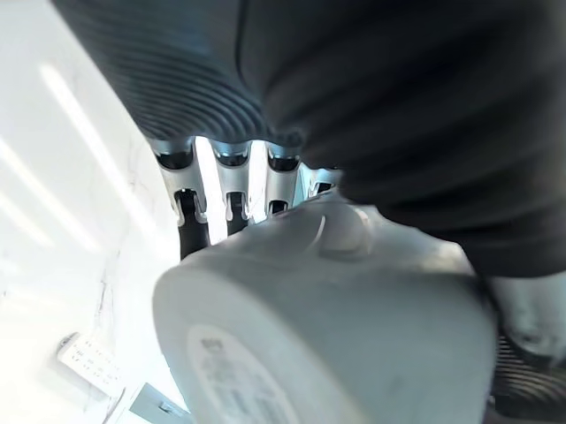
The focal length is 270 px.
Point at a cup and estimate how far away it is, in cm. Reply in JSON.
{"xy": [337, 336], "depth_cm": 6.3}
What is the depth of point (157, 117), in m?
0.09
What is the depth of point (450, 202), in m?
0.06
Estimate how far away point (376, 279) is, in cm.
7.3
